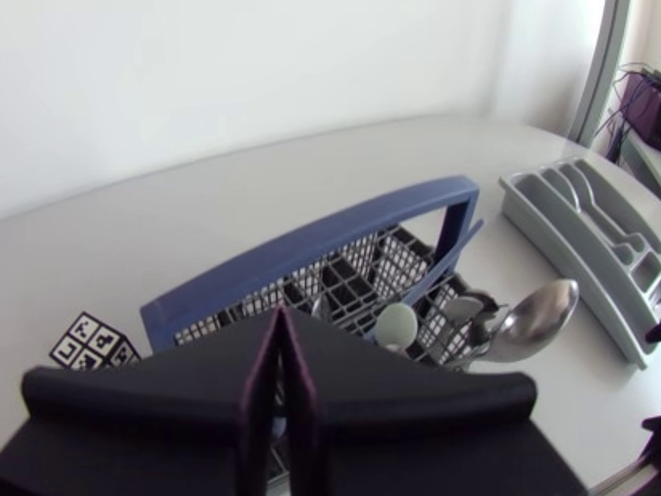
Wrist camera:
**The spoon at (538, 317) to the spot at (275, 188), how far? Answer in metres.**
0.438

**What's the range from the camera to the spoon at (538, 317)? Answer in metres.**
0.165

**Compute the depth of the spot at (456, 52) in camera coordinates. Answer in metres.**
0.700

